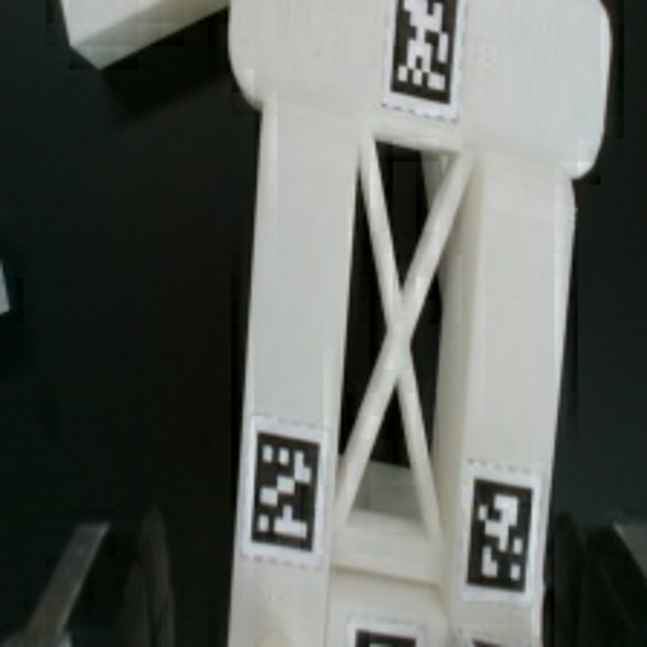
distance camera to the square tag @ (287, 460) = 14.4 centimeters
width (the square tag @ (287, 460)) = 2.4 centimeters
